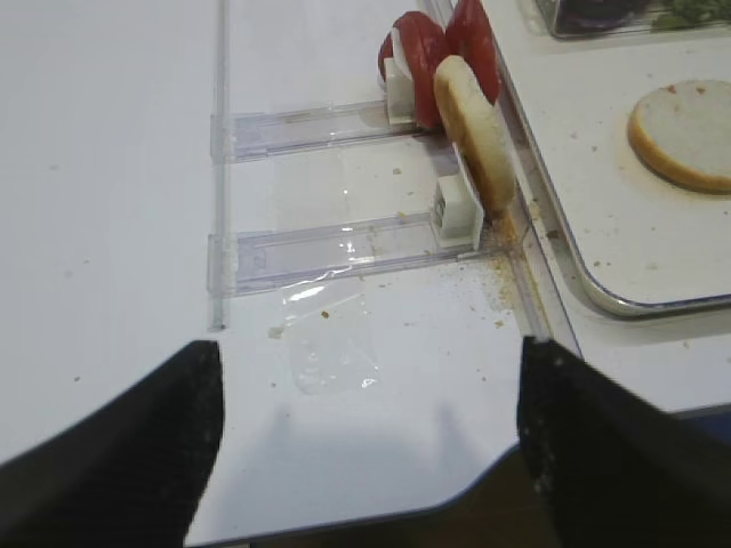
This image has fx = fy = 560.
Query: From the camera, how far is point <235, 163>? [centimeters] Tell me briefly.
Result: In camera coordinates, point <235, 163> has a depth of 37.0 cm.
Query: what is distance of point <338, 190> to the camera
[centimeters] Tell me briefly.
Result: Seen from the camera, point <338, 190> lies at a depth of 35.7 cm.
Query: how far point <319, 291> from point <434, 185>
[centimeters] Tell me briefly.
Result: As the crow flies, point <319, 291> to point <434, 185> is 9.5 cm.
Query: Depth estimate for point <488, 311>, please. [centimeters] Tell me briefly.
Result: Measured from the camera, point <488, 311> is 30.3 cm away.
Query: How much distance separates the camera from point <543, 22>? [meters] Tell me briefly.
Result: In this image, the depth of point <543, 22> is roughly 0.424 m.
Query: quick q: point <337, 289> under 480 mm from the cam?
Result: yep
